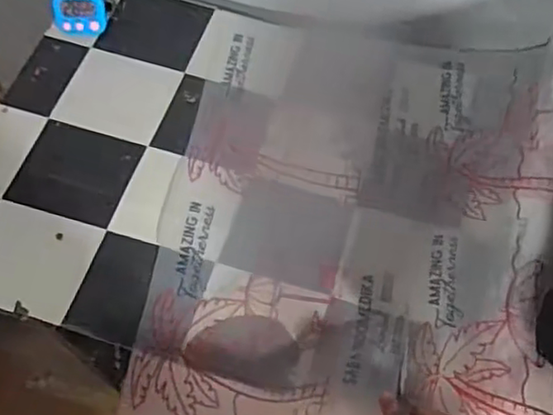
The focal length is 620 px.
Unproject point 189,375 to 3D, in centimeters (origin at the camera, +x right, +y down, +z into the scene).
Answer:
(-9.5, 18.6, 69.7)

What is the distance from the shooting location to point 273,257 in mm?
765

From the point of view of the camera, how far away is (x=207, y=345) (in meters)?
0.712

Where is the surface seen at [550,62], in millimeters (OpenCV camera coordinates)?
(383, -203, 852)

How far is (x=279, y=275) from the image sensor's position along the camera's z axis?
753 millimetres

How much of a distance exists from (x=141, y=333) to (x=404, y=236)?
0.332m

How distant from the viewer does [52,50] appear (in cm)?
91.9

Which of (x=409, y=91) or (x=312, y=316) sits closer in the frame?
(x=312, y=316)

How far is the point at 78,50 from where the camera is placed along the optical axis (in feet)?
3.004

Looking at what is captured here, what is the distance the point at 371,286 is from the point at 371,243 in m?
0.058

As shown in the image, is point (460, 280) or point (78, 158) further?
point (78, 158)

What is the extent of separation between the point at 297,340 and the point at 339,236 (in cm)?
14.3

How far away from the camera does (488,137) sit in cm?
80.9

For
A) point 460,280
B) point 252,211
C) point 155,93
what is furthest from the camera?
point 155,93

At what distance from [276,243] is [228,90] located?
9.76 inches

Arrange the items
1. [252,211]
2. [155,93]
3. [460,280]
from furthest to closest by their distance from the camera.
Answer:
[155,93] → [252,211] → [460,280]

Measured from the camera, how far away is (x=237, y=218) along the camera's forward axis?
31.13 inches

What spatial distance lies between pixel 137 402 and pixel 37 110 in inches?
16.51

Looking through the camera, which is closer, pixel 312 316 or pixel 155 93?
pixel 312 316

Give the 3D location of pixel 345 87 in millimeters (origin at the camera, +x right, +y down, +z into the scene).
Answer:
(98, -170, 884)

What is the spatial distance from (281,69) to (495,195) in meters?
0.353

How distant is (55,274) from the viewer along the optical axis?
0.752m

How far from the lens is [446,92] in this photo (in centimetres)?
86.5
